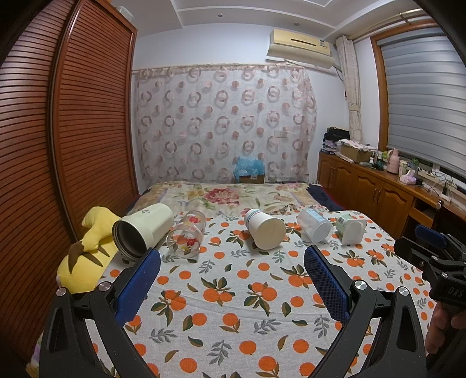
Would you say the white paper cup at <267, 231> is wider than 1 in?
Yes.
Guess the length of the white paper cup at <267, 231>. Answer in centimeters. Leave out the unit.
9.1
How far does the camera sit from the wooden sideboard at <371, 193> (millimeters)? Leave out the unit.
1266
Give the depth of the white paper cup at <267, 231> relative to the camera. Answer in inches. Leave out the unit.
13.3
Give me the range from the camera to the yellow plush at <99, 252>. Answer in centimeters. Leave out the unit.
42.9
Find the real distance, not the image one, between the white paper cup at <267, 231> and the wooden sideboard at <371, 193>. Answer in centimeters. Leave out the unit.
151.0
